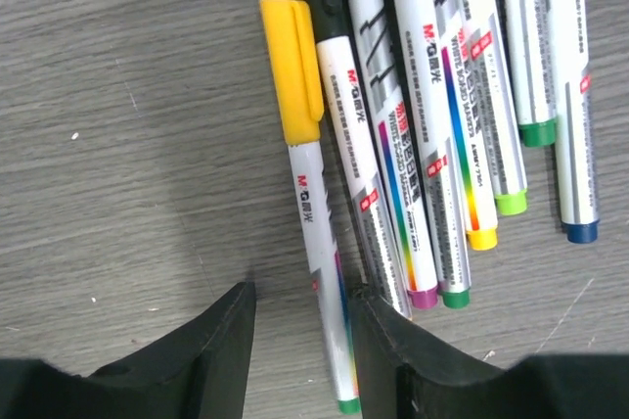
- Compared with the jaws, is the blue cap @ (x=583, y=234) on the left or the right?
- Right.
- I'm aiming for the slim white pen @ (x=422, y=46): left or right from here?
- Right.
- Would moving the gripper 30 millimetres in its pointing direction leave it still before the pen barrel @ (x=306, y=157)?
- Nope.
